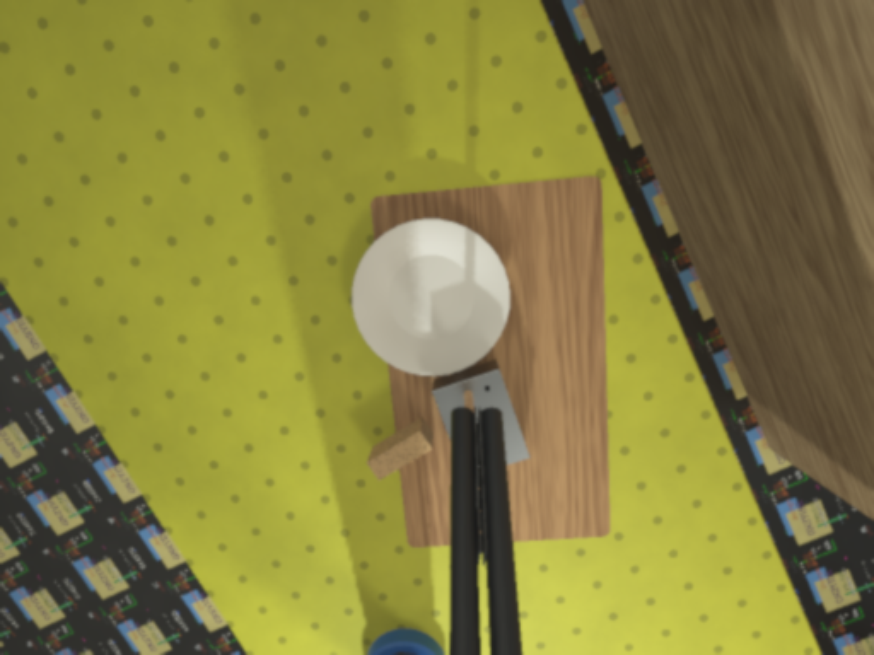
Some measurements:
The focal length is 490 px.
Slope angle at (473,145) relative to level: 0 deg
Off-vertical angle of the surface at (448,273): 90 deg
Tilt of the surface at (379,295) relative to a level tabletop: 27 deg
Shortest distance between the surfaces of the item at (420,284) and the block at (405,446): 4.9 cm
